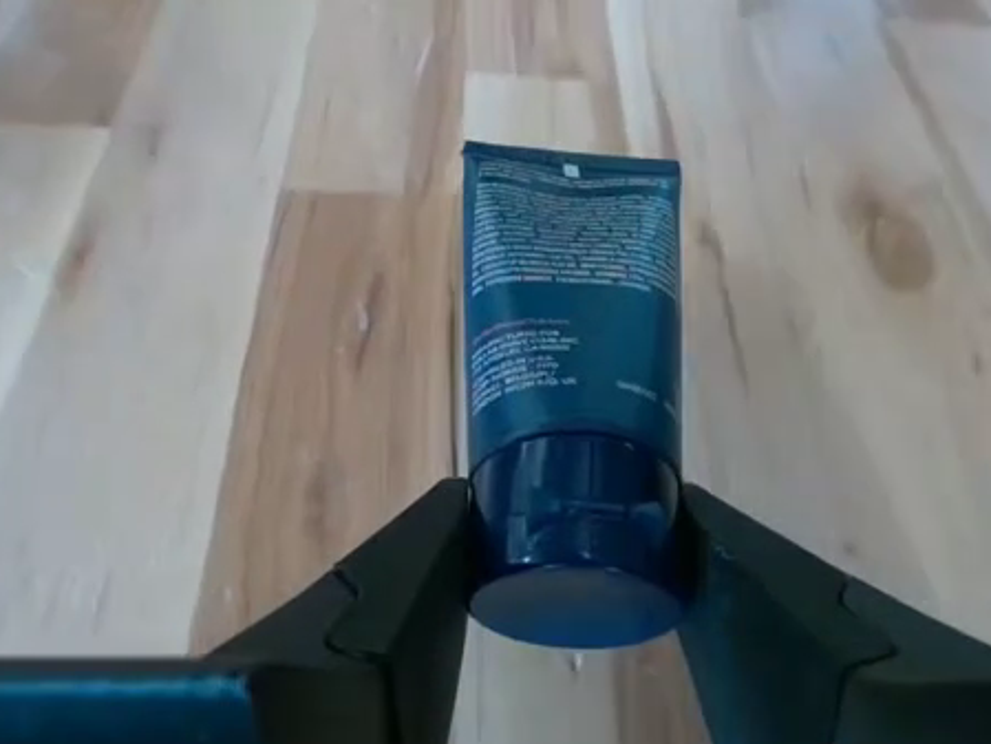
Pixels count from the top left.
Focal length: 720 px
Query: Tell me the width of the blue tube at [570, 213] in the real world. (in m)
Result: Best guess: 0.031 metres.
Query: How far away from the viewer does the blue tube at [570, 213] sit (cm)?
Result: Estimated at 12.9 centimetres.
